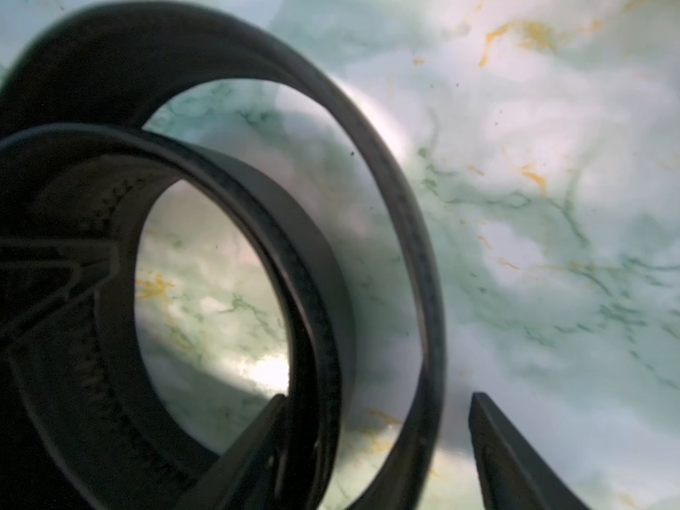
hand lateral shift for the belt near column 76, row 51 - left by 0.096 m
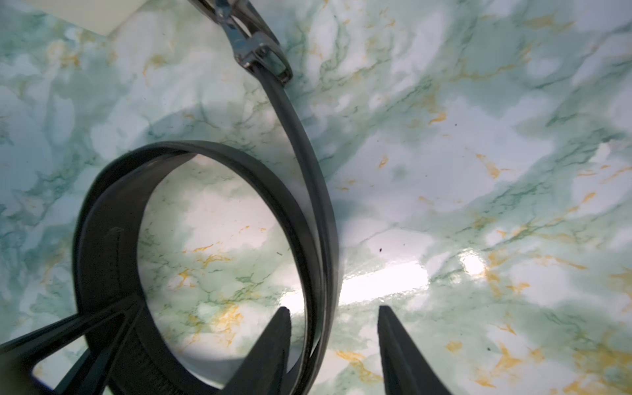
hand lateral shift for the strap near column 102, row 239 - left by 0.167 m
